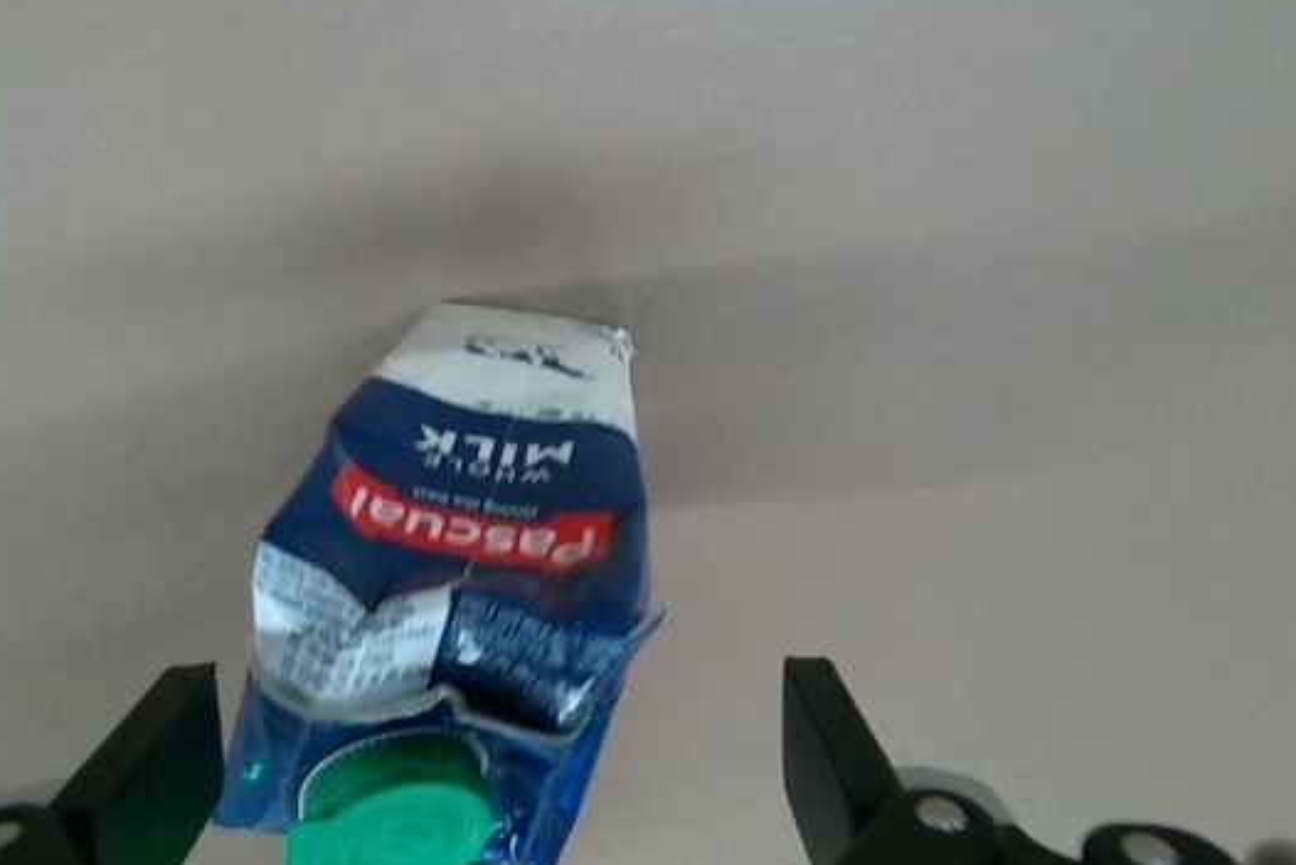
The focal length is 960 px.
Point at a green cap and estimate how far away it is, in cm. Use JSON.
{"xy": [397, 816], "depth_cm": 17.0}
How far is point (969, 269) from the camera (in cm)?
33.2
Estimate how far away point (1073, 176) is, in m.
0.32
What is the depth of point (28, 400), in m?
0.36
